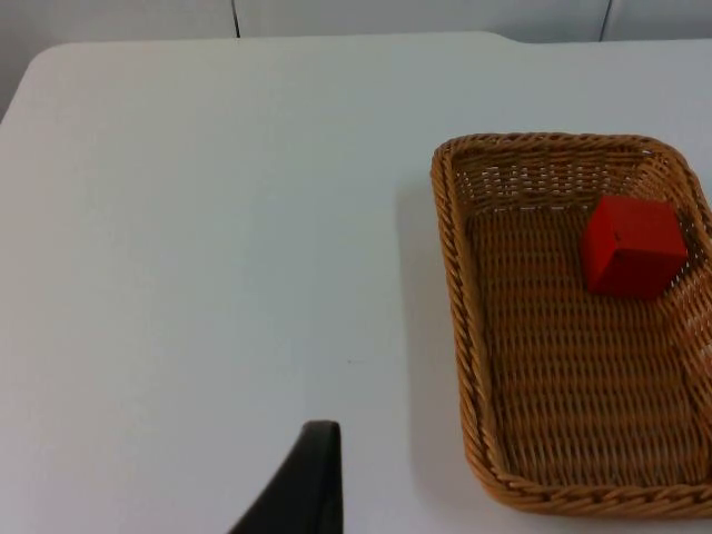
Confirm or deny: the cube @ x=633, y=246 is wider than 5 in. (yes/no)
no
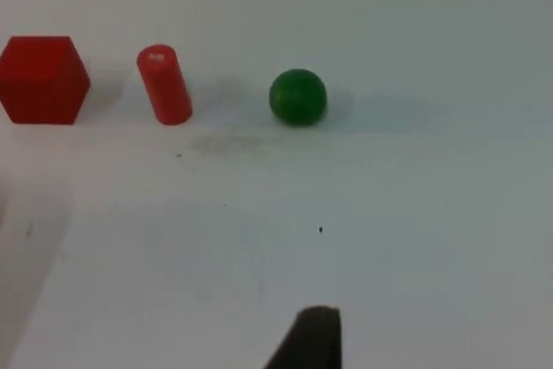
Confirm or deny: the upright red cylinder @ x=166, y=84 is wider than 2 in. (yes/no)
no
